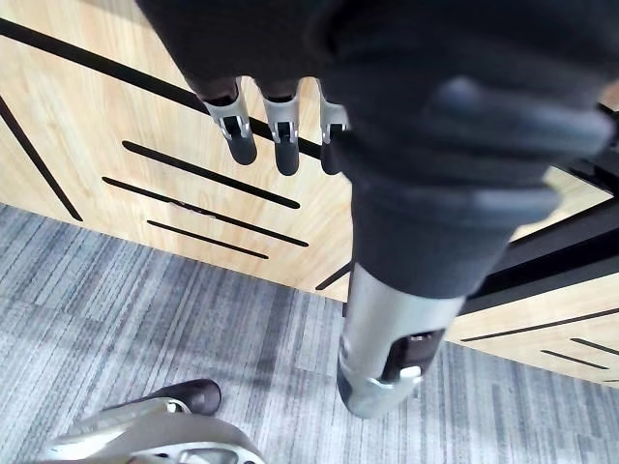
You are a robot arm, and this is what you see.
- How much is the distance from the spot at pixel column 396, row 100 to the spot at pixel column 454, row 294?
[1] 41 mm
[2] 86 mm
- 1
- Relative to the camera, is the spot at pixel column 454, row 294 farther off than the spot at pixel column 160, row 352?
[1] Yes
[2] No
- 2
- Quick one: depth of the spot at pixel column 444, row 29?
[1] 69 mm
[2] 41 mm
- 2
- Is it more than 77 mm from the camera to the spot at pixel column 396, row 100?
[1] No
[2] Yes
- 1
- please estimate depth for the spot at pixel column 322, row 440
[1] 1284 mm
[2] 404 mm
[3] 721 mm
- 3
